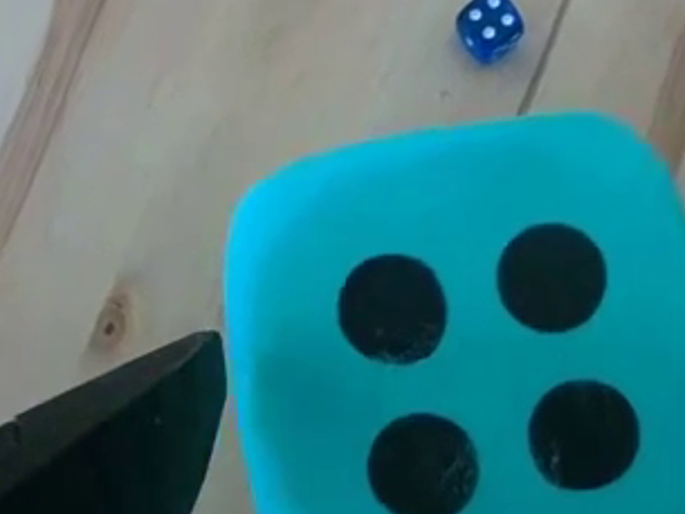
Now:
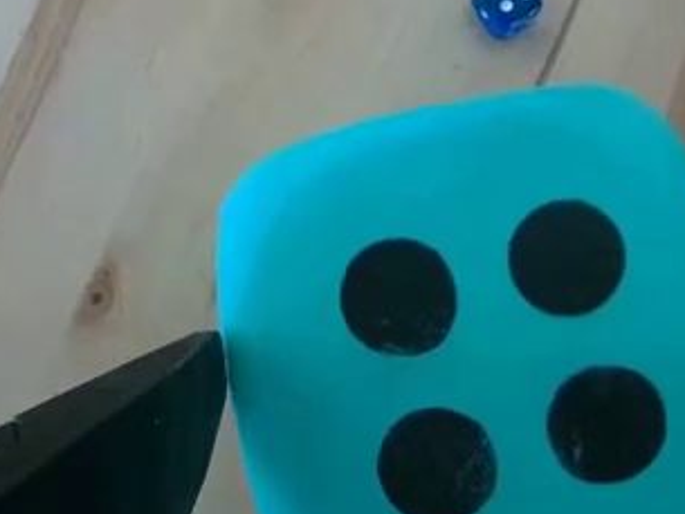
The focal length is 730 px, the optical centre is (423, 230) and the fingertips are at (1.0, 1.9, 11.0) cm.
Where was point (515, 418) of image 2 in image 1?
[498, 425]
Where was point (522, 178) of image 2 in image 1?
[511, 200]
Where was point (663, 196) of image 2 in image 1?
[643, 219]
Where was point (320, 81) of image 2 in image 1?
[313, 111]
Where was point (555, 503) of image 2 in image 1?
[533, 507]
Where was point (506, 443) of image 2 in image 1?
[488, 448]
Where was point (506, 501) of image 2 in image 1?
[487, 503]
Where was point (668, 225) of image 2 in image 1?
[647, 247]
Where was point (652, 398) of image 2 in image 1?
[627, 411]
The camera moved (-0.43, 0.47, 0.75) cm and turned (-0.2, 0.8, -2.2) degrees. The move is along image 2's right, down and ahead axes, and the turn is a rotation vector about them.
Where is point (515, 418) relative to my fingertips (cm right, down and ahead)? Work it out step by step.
In image 1: (498, 425)
Lens distortion: small
Corrected for the turn = (498, 425) rotated by (0.2, -0.8, 2.2) degrees = (480, 425)
Parallax in x = 480 - 515 = -35 px
Pixels from centre = 480 - 423 = 57 px
Depth = (focal length * move right - pixels from centre * move ahead) / parallax = (730 * (-0.43) - 57 * 0.75) / (-35) = (-313.9 - 42.75) / (-35) = -356.65 / (-35) = 10.2 cm
Right of the camera = (x - centre x) * depth / focal length = (515 - 423) * 10.2 / 730 = 1.3 cm
Down from the camera = (y - centre y) * depth / focal length = (418 - 230) * 10.2 / 730 = 2.6 cm
From the fingertips = (right, down, depth) - fingertips = (1.3, 2.6, 10.2) - (1.0, 1.9, 11.0) = (0.3, 0.7, -0.8) cm
Between the fingers? yes
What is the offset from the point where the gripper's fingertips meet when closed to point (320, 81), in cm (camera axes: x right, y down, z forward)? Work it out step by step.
In image 1: (313, 111)
Lens distortion: small
Corrected for the turn = (313, 111) rotated by (0.2, -0.8, 2.2) degrees = (307, 104)
Parallax in y = 104 - 81 = 23 px
Pixels from centre = 104 - 230 = -126 px
Depth = (focal length * move down - pixels from centre * move ahead) / parallax = (730 * 0.47 - (-126) * 0.75) / 23 = (343.1 - (-94.5)) / 23 = 437.6 / 23 = 19.0 cm
Right of the camera = (x - centre x) * depth / focal length = (320 - 423) * 19.0 / 730 = -2.7 cm
Down from the camera = (y - centre y) * depth / focal length = (81 - 230) * 19.0 / 730 = -3.9 cm
From the fingertips = (right, down, depth) - fingertips = (-2.7, -3.9, 19.0) - (1.0, 1.9, 11.0) = (-3.7, -5.8, 8.0) cm
Between the fingers? no
